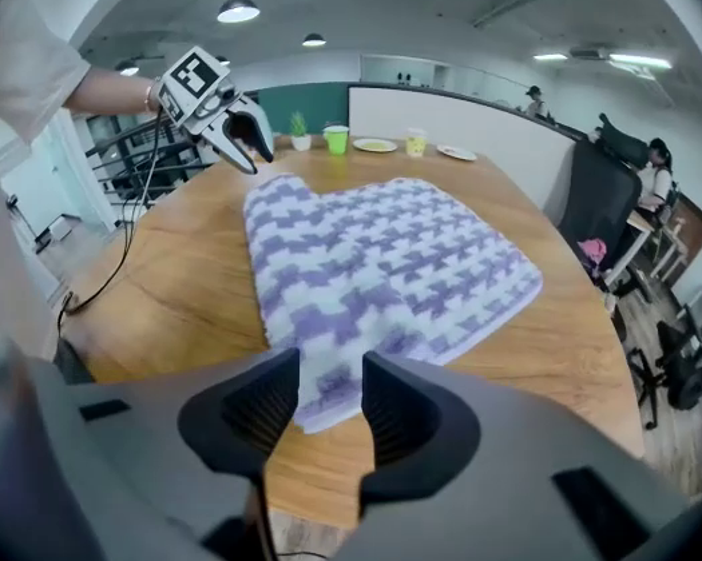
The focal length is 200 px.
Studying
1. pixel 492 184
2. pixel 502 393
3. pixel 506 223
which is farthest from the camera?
pixel 492 184

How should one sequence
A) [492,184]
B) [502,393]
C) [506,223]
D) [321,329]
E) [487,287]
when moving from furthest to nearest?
[492,184] > [506,223] > [487,287] > [321,329] > [502,393]

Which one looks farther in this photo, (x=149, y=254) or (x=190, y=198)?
(x=190, y=198)

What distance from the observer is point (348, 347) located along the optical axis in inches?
7.16

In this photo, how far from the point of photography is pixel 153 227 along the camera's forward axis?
29.5 cm

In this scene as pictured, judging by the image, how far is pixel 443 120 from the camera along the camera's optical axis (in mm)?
572

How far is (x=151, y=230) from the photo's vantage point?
290 mm

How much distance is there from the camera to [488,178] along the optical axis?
0.481 metres

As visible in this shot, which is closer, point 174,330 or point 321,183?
point 174,330

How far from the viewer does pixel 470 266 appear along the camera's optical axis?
254mm

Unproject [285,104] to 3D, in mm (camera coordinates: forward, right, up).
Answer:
(605, -257, 708)

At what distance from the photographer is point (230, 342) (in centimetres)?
18.0

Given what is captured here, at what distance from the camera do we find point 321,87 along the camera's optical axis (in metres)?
0.551

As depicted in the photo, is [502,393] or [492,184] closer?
[502,393]

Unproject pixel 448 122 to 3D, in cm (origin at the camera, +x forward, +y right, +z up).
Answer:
(57.1, 37.5, 56.6)

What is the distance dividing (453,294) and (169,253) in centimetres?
41.7

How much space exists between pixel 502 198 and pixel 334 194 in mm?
404

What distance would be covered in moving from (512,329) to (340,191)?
352 millimetres

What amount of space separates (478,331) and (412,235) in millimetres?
158

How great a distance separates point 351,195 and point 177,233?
33.5 centimetres

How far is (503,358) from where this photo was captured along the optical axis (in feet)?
0.593

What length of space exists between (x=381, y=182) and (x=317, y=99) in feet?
1.808

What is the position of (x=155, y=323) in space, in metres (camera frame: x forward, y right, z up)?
(0.179, -0.230, -0.060)
